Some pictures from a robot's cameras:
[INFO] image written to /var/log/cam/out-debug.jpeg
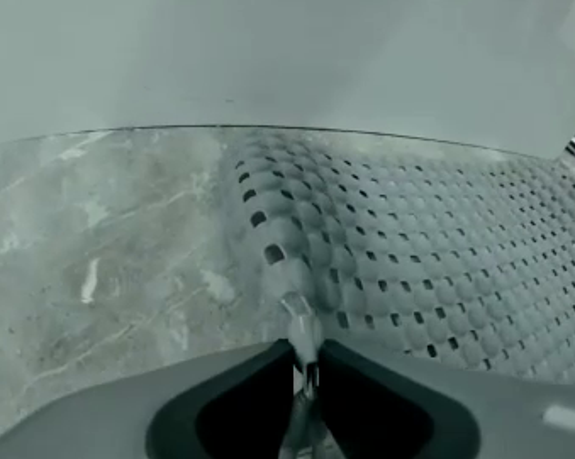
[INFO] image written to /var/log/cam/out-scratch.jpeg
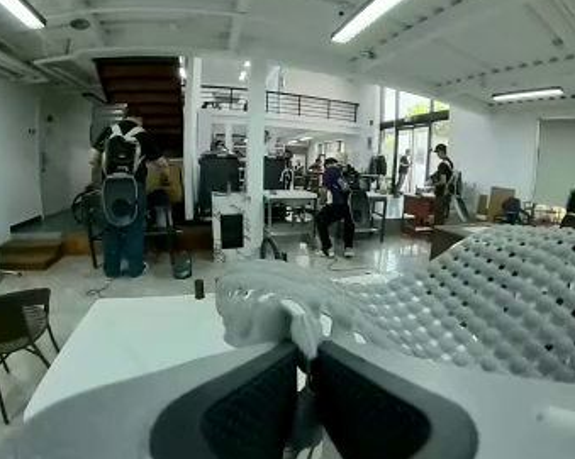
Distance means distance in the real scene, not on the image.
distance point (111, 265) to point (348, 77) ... 429 cm
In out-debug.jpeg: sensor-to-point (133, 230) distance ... 21 cm
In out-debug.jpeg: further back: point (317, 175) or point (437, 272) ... Point (317, 175)
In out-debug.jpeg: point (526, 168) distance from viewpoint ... 40 cm
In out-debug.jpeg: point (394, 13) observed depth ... 22 cm
